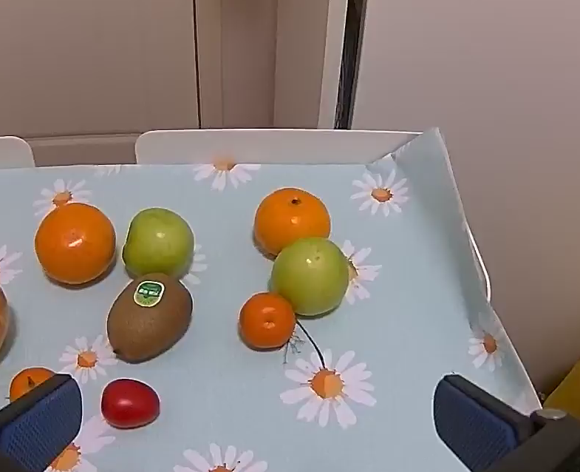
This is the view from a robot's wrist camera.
Out of the spot at [86, 220] and the spot at [123, 0], closest to the camera is the spot at [86, 220].
Seen from the camera, the spot at [85, 233] lies at a depth of 0.38 meters.
Relative to the camera, the spot at [135, 384] sits at a depth of 0.32 meters.
The offset in depth of the spot at [181, 183] relative to the spot at [100, 268] is 0.10 meters.
The z-distance from the camera to the spot at [430, 276] is 0.42 meters.
Measured point to point, the spot at [85, 233] and the spot at [123, 0] are 1.04 meters apart.
